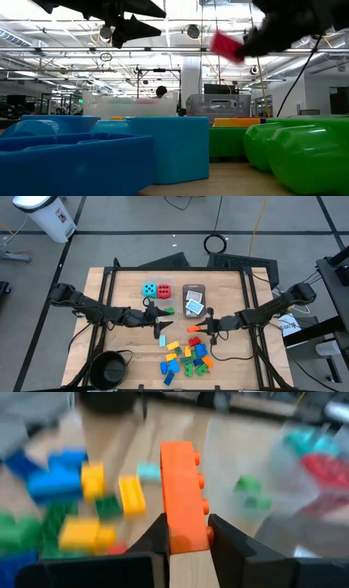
Query: Please tell me whether point (340, 507) or the orange brick at (185, 495) is farther from the camera. Tell me briefly.
Result: Of point (340, 507) and the orange brick at (185, 495), the one sitting further away is point (340, 507).
Query: Looking at this photo, what's the depth of point (97, 436)? Tell me briefly.
Result: The range from the camera to point (97, 436) is 38.5 cm.
Query: Could you estimate how far point (235, 449) is from the camera? Tell me briefly.
Result: Measured from the camera, point (235, 449) is 42.6 cm away.
Query: Which one is more distant from the lens: point (195, 494) or point (178, 431)? Tell me briefly.
Result: From the camera's viewpoint, the farther of point (195, 494) and point (178, 431) is point (178, 431).
Query: How far off is point (145, 453) from whoever took this picture? Tell me briefly.
Result: The distance from the camera to point (145, 453) is 36.8 cm.
Query: How far is point (235, 449) away from the orange brick at (185, 495)? Tell me briefly.
Result: The estimated distance from the orange brick at (185, 495) to point (235, 449) is 37.1 cm.
Query: What is the distance between the camera and point (185, 454)? Tell me briefly.
Result: The depth of point (185, 454) is 10.8 cm.
